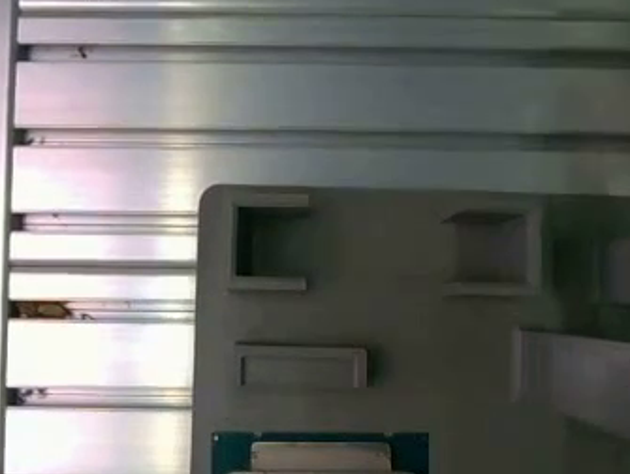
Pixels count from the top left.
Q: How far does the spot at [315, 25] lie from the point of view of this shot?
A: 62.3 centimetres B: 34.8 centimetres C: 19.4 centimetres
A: B
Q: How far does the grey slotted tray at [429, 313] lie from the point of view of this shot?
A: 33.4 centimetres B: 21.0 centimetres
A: A
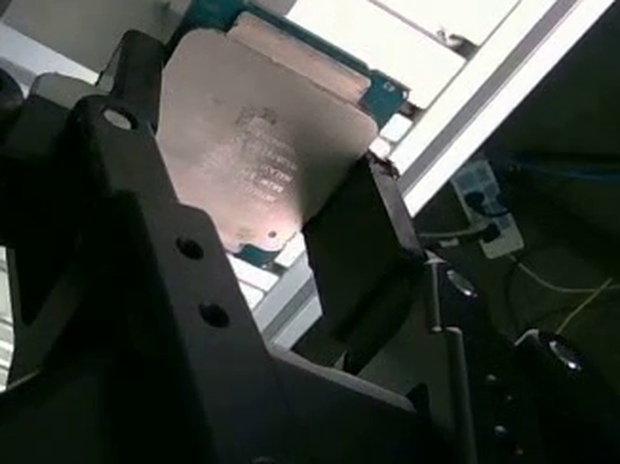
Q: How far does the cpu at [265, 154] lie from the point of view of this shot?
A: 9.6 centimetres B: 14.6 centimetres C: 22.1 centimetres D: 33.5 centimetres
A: B
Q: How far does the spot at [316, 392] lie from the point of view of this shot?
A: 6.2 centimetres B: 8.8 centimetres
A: B
